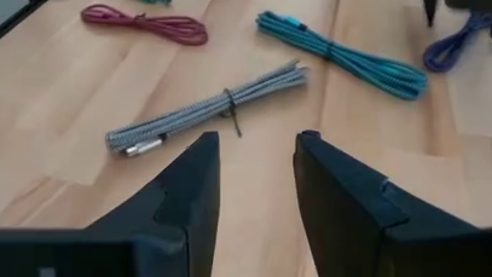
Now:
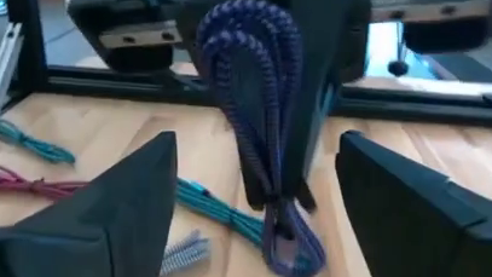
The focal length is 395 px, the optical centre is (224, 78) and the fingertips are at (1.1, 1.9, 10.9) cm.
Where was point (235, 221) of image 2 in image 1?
[332, 54]
